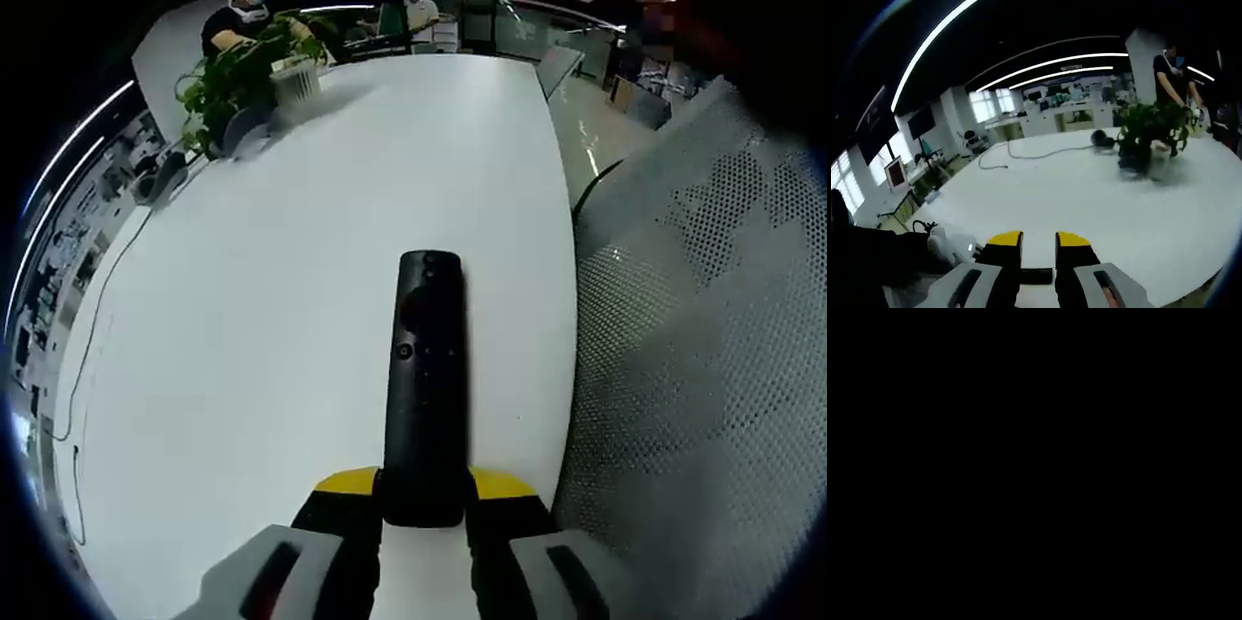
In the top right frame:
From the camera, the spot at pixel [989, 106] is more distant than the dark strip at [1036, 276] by 430.1 cm.
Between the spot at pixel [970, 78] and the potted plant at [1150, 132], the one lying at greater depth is the spot at pixel [970, 78].
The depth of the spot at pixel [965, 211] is 48.0 cm.
